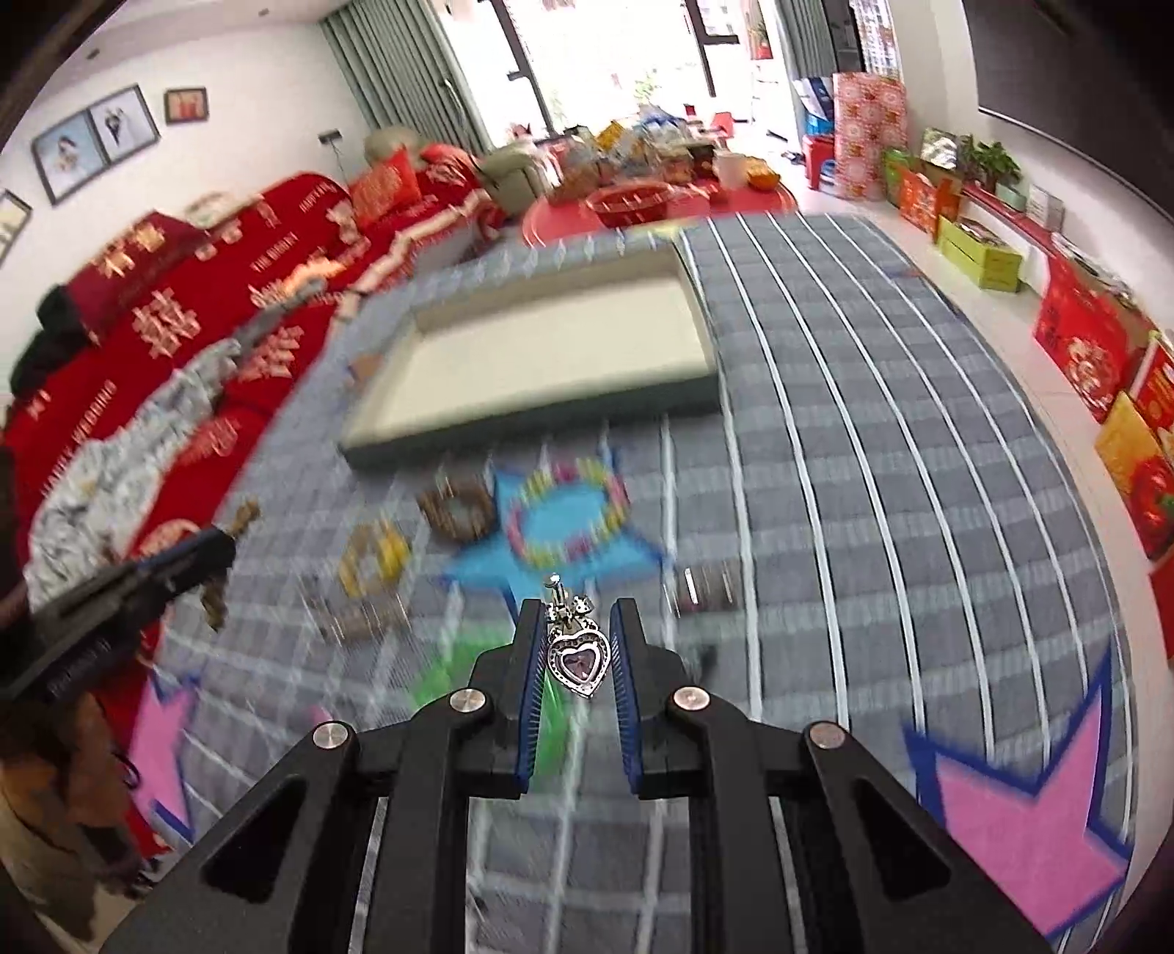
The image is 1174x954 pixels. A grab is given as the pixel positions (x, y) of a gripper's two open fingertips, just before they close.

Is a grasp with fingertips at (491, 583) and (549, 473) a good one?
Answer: No

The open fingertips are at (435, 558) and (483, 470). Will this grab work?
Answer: Yes

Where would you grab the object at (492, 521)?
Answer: [[426, 543], [497, 476]]

